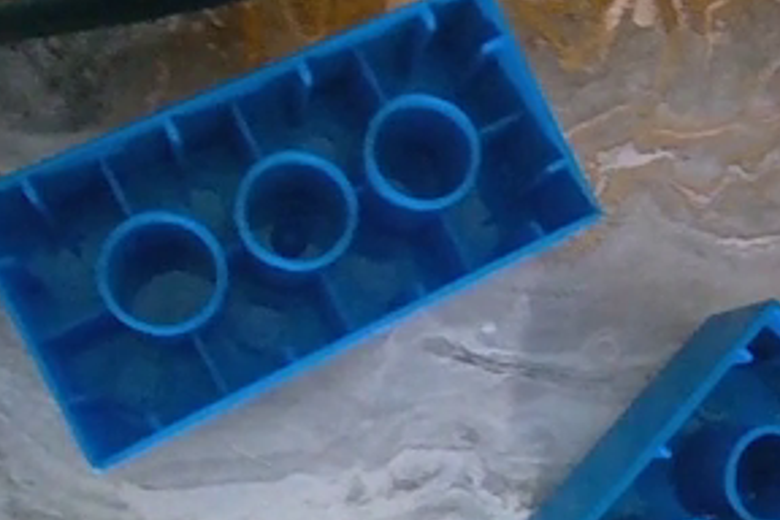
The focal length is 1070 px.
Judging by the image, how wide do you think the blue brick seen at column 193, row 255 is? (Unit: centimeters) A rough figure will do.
I'd say 3 cm.
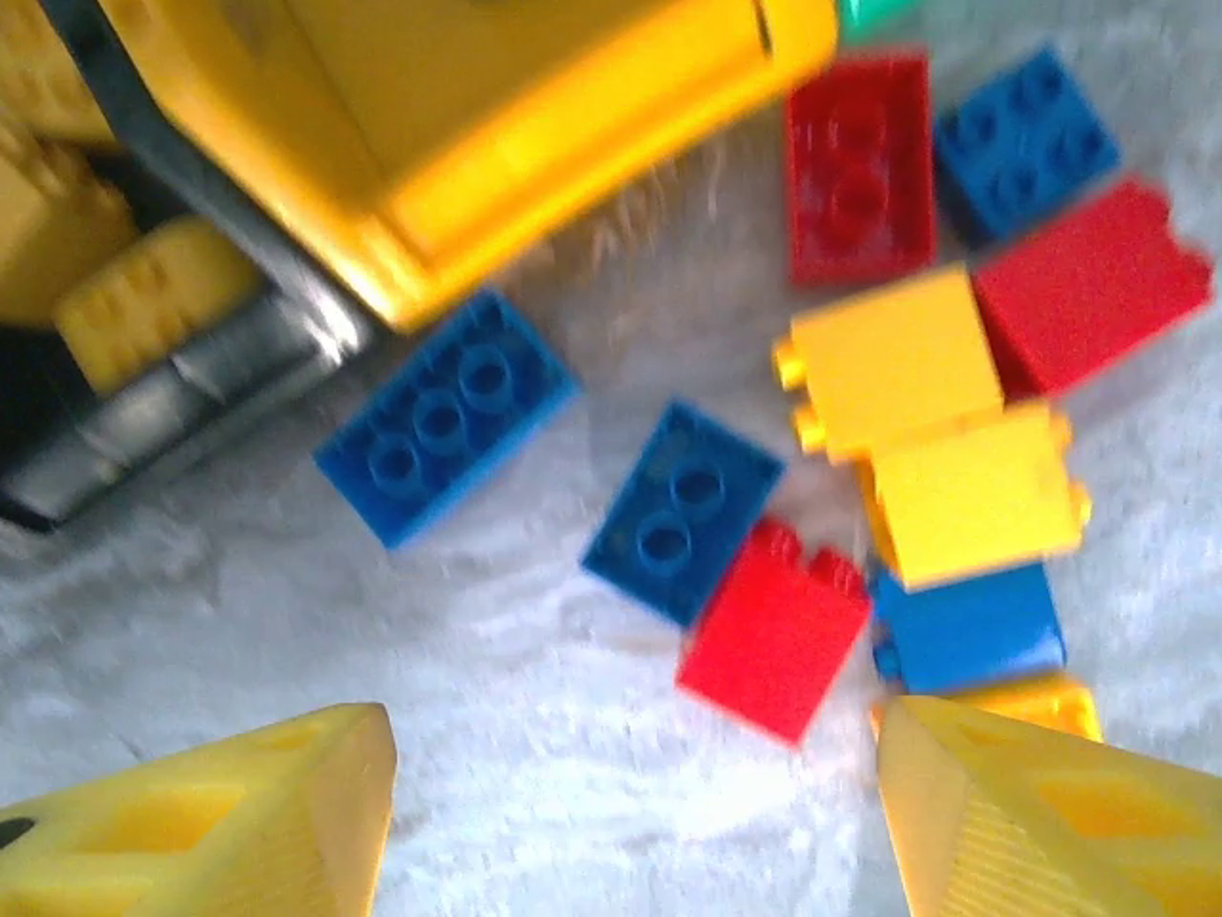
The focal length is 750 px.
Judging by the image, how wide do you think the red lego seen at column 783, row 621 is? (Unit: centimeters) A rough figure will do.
I'd say 3 cm.
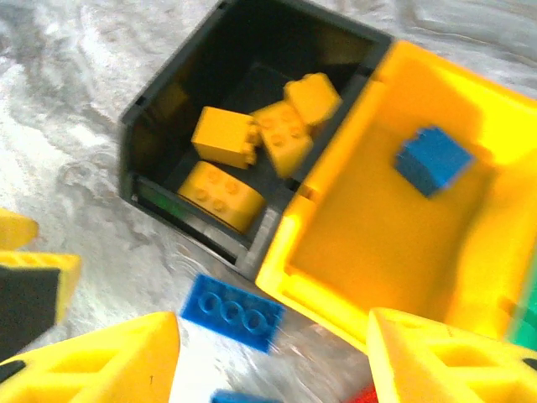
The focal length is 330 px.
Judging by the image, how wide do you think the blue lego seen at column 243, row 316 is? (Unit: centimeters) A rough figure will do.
I'd say 3 cm.
